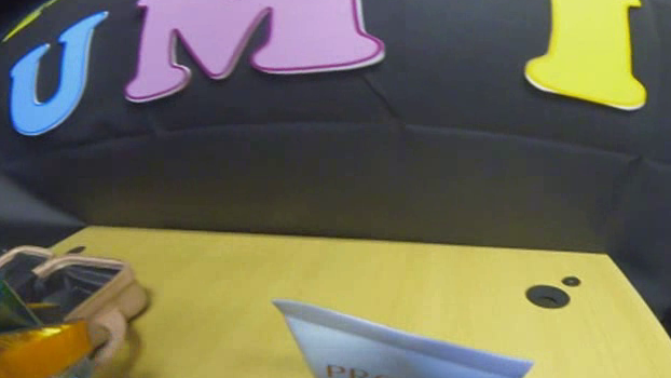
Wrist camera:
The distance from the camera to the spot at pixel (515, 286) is 31.1 cm.
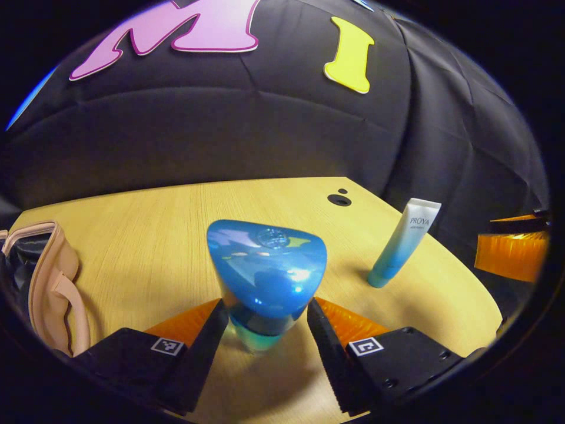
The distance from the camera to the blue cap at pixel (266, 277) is 7.1 cm.
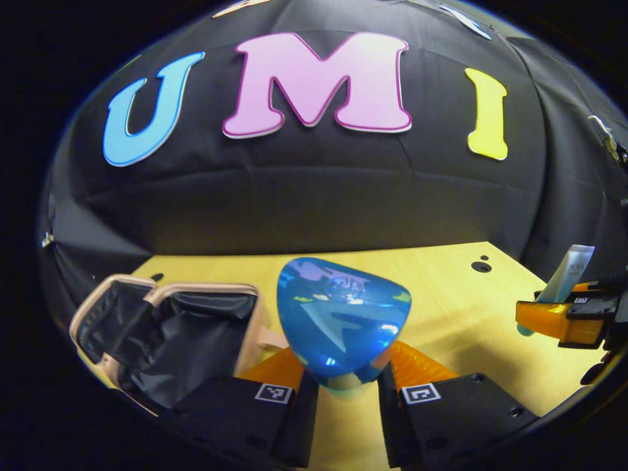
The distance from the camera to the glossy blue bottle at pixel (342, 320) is 6.3 cm.
